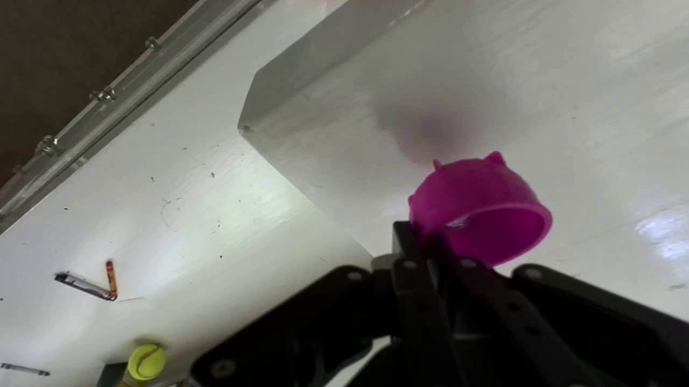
Of the pink bowl at (476,185) and the tennis ball at (146,362), the one sitting further away is the tennis ball.
The range from the camera to the point at (660,156) is 196 millimetres.
The point at (27,290) sits 621 millimetres from the camera.
Between the point at (3,42) and the point at (7,337), the lens is nearest to the point at (7,337).
